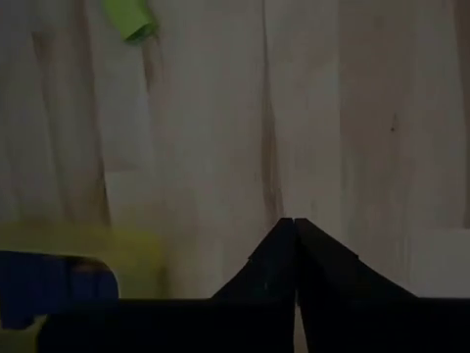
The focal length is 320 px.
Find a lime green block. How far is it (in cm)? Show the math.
Pixel: (126, 20)
Opposite edges: (111, 21), (156, 21)
Size in pixels = 156 - 111 = 45 px
Physical size ≈ 3.0 cm
Distance = focal length * physical size / size in pixels = 320 * 3.0 / 45 = 21.3 cm
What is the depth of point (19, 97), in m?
0.259
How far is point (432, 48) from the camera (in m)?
0.195
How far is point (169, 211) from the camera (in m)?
0.248
